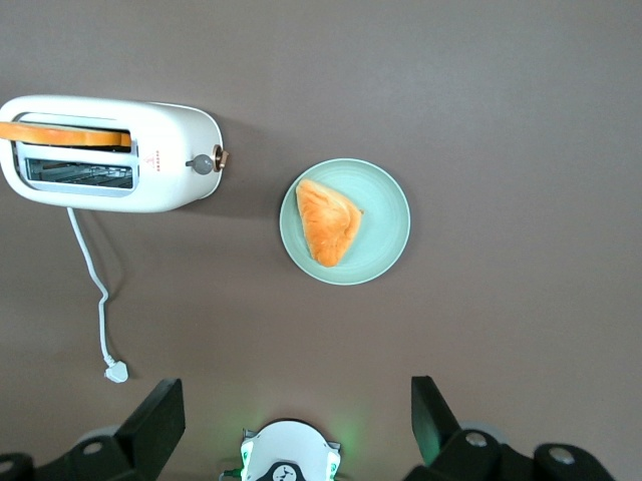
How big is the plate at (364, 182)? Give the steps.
True size ≈ 20.0 cm
Edges: (280, 221), (409, 221)
Size in pixels = 409 - 280 = 129 px
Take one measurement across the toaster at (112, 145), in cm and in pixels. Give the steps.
True size ≈ 12.7 cm
Edges: (107, 209), (116, 100)
Size in pixels = sqrt((116 - 107)^2 + (209 - 100)^2) = 109 px
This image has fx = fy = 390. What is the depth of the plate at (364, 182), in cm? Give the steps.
Distance from the camera = focal length * true size / size in pixels = 390 * 20.0 / 129 = 60.5 cm
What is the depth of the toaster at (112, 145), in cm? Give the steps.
Distance from the camera = focal length * true size / size in pixels = 390 * 12.7 / 109 = 45.4 cm
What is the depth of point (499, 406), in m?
0.69
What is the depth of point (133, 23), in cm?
55.3
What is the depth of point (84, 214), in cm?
63.3
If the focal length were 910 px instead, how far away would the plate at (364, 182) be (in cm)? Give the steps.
Distance from the camera = focal length * true size / size in pixels = 910 * 20.0 / 129 = 141.1 cm
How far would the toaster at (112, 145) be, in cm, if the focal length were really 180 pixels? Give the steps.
Distance from the camera = focal length * true size / size in pixels = 180 * 12.7 / 109 = 21.0 cm
